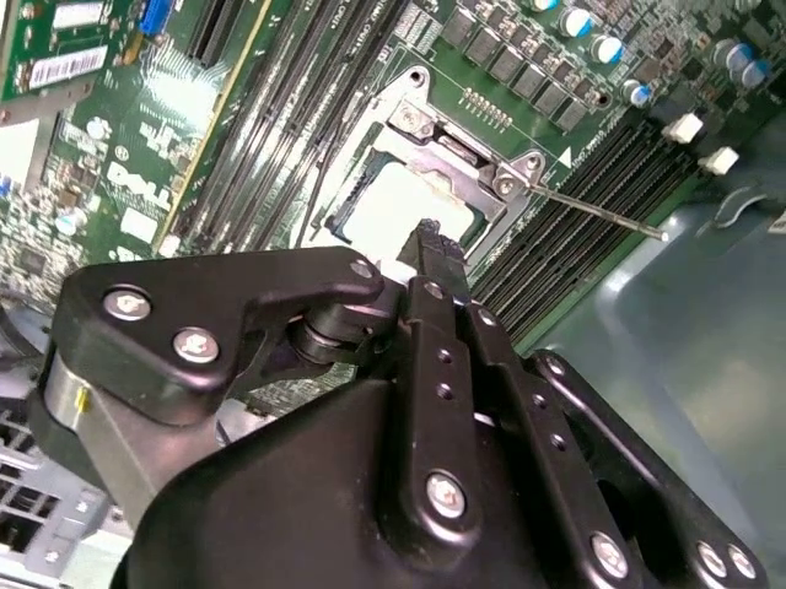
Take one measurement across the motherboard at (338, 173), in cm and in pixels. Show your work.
Real size ~ 26.6 cm
Edge pixels: (39, 173), (725, 173)
Size in pixels = 725 - 39 = 686 px
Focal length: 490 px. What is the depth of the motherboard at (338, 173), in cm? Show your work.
Depth = focal length * real size / size in pixels = 490 * 26.6 / 686 = 19.0 cm
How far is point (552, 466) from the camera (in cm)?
7.6
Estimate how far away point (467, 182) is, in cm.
19.0
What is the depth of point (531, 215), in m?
0.20
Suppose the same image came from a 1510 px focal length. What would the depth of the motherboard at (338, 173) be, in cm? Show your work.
Depth = focal length * real size / size in pixels = 1510 * 26.6 / 686 = 58.6 cm
